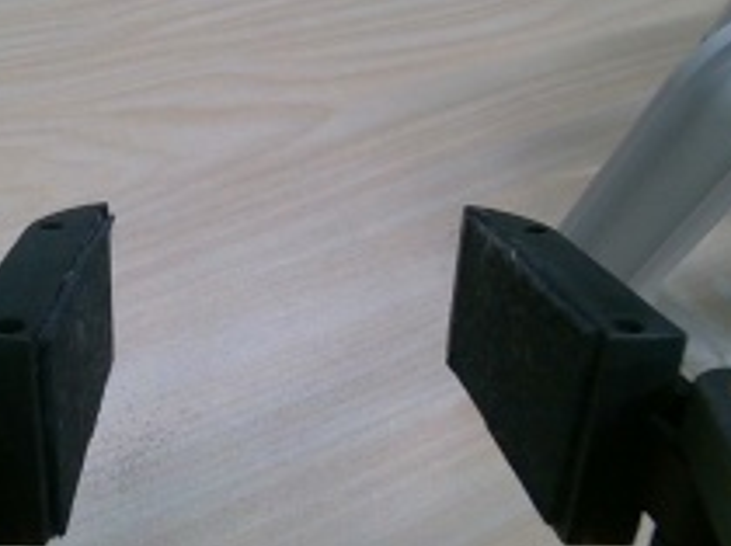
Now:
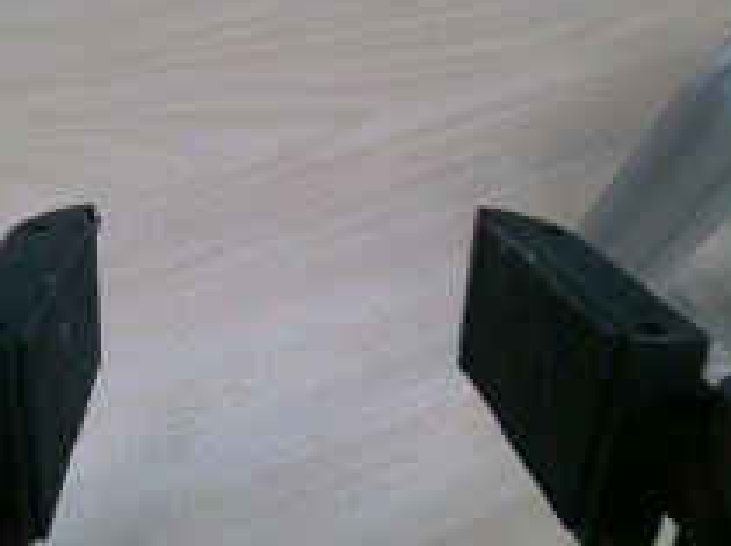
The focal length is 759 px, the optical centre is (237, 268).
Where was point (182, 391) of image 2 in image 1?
[131, 418]
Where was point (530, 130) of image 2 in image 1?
[505, 121]
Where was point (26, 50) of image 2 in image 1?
out of view
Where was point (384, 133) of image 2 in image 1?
[350, 128]
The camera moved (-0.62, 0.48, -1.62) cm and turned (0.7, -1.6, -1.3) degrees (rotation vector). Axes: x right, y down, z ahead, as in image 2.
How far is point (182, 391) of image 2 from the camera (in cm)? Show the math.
Same point in image 1: (131, 418)
Lens distortion: small
Corrected for the turn = (131, 418) rotated by (-0.7, 1.6, 1.3) degrees = (149, 425)
Parallax in y = 425 - 391 = 34 px
Pixels from centre = 425 - 268 = 157 px
Depth = (focal length * move down - pixels from centre * move ahead) / parallax = (759 * 0.48 - 157 * (-1.62)) / 34 = (364.32 - (-254.34)) / 34 = 618.66 / 34 = 18.2 cm
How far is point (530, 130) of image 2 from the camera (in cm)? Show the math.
Same point in image 1: (505, 121)
Lens distortion: small
Corrected for the turn = (505, 121) rotated by (-0.7, 1.6, 1.3) degrees = (532, 136)
Parallax in y = 136 - 130 = 6 px, too small to triangulate
Depth ~ 26.4 cm
